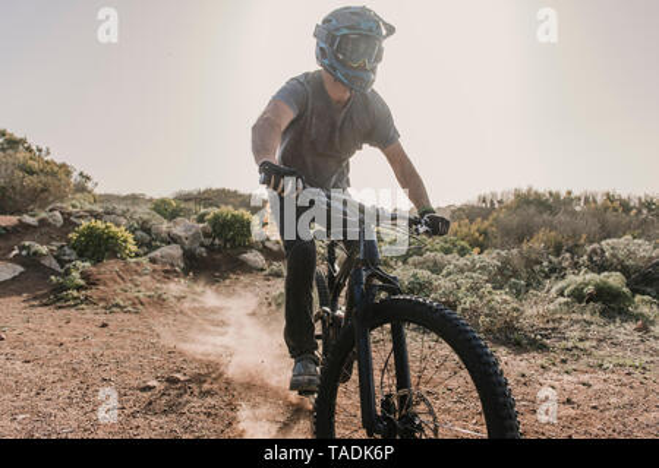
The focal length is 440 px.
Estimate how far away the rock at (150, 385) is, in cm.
377.9
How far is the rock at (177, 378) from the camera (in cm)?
396.7
